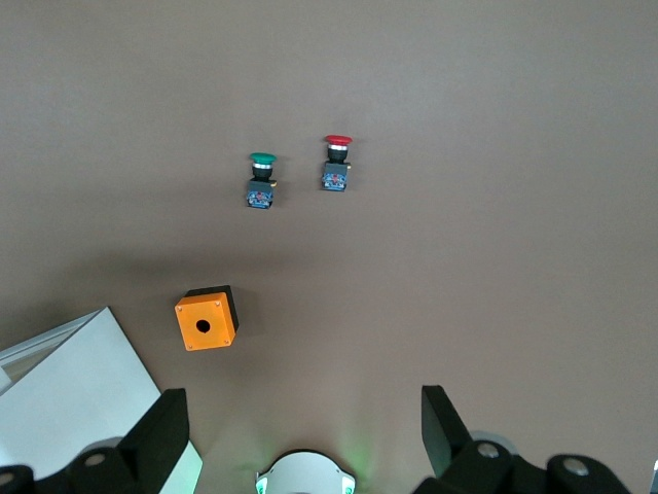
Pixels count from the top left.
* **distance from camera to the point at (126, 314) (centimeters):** 67.4
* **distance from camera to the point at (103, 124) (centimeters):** 58.4
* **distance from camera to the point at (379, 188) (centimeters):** 61.7
